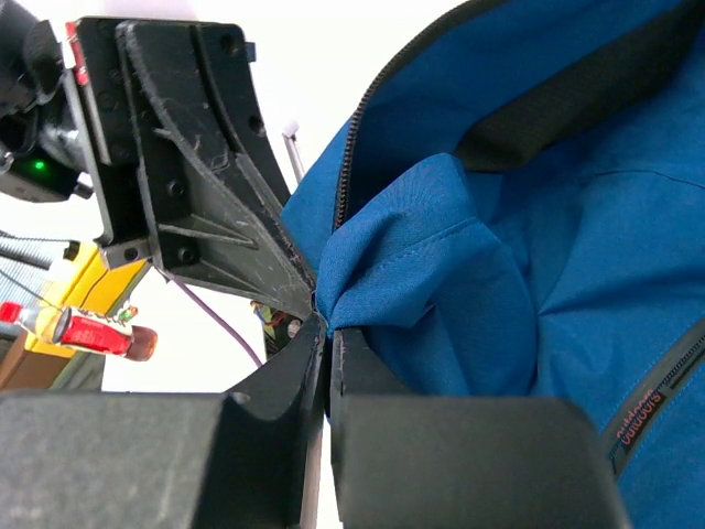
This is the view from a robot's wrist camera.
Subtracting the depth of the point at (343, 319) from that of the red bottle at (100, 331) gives 571 mm.
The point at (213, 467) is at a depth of 34 mm.
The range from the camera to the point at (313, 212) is 158 mm.
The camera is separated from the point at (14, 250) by 3354 mm.
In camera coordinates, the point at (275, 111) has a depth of 704 mm.
